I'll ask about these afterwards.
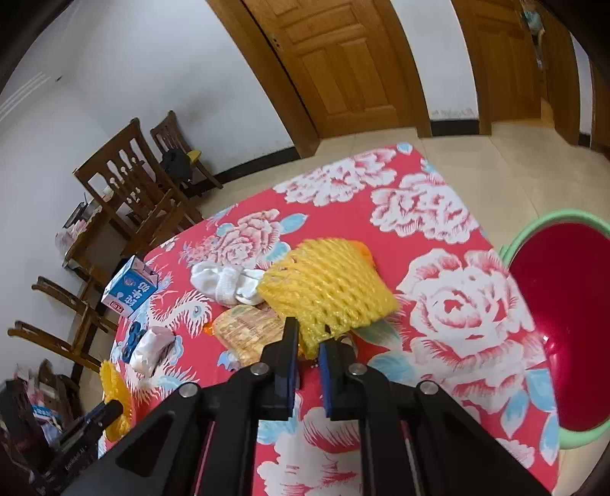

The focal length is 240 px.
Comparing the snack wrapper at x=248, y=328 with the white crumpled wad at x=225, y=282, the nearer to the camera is the snack wrapper.
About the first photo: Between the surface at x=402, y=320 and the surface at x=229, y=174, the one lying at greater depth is the surface at x=229, y=174.
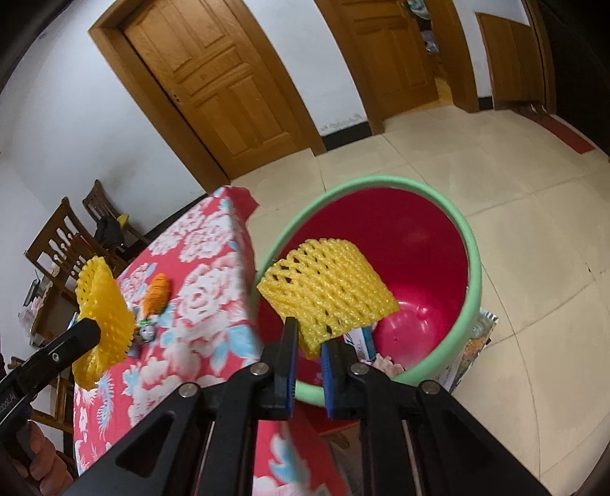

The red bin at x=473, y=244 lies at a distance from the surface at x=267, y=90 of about 173.3cm.
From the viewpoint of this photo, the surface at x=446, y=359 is 13.0cm away.
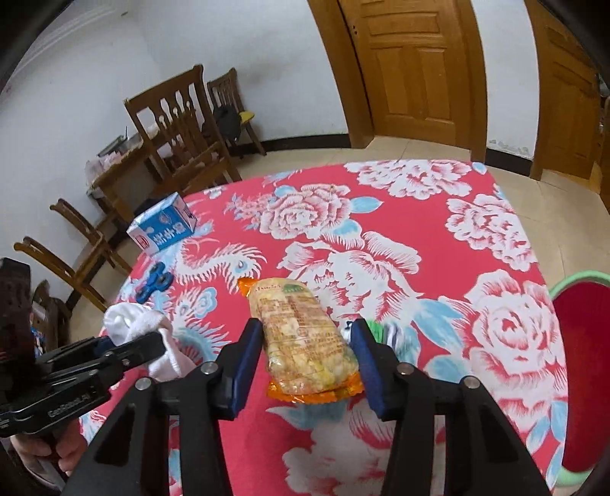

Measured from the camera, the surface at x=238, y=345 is 9.3cm away.
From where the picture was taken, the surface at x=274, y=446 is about 12.4cm away.
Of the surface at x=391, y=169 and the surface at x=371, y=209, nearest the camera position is the surface at x=371, y=209.
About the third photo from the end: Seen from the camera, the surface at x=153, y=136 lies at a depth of 161.9cm.
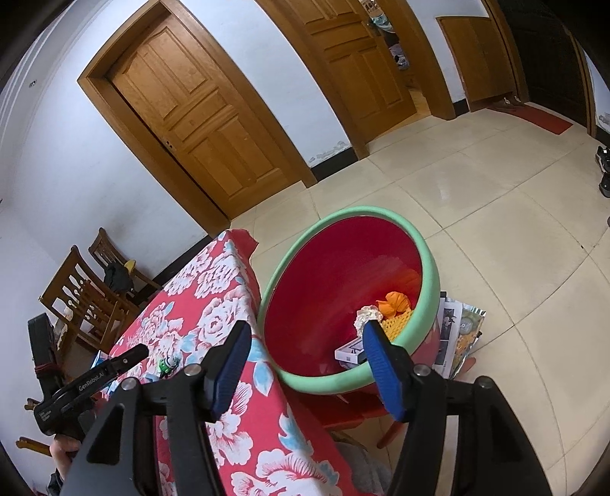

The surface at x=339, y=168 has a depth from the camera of 161.9cm.
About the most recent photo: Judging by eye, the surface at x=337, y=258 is 38.6cm from the camera.
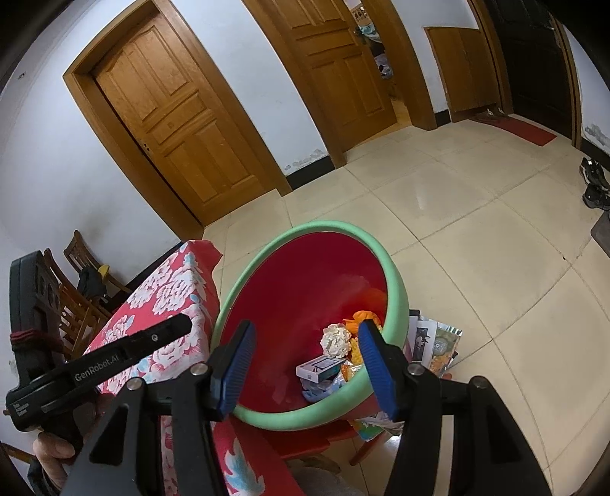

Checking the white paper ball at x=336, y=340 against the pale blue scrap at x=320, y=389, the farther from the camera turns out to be the white paper ball.
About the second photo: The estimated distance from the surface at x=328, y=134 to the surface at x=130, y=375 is 164.5cm.
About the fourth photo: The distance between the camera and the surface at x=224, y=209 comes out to 201.5cm.
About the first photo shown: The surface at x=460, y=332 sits 12.7cm from the camera.
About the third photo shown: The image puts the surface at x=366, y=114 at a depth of 150.0cm.
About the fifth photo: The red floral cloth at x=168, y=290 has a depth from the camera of 35.4cm.
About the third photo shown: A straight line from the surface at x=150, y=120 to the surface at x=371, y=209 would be 205.3cm long.
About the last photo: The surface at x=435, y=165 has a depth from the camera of 116.4cm.
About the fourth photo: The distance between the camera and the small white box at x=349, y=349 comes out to 40.6cm.
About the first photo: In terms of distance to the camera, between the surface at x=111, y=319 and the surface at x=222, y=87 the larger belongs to the surface at x=111, y=319.
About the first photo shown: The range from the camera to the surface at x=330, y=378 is 7.8cm.
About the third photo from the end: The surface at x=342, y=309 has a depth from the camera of 18.1cm.
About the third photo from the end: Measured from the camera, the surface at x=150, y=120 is 132.6cm away.
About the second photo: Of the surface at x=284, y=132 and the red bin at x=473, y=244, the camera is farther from the surface at x=284, y=132.
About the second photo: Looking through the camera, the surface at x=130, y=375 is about 22.0cm away.
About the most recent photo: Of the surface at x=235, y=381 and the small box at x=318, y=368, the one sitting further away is the small box at x=318, y=368.
